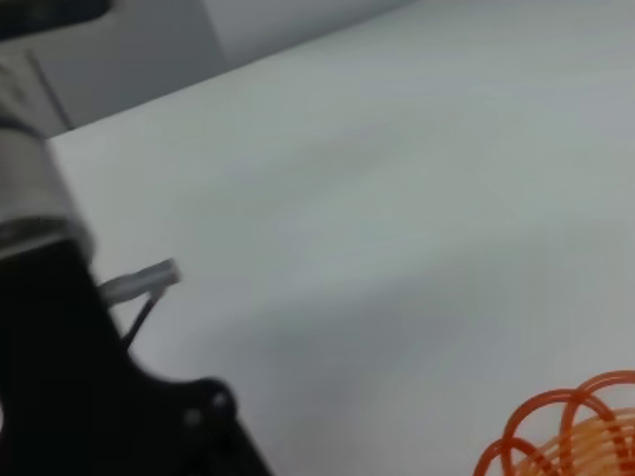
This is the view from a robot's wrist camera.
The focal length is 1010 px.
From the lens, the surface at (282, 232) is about 56 centimetres away.
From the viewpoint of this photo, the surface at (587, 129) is 55 centimetres away.
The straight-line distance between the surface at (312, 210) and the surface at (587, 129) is 16 centimetres.
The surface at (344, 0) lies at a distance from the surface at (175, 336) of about 35 centimetres.
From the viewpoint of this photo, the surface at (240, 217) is 58 centimetres away.
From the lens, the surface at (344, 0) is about 76 centimetres away.
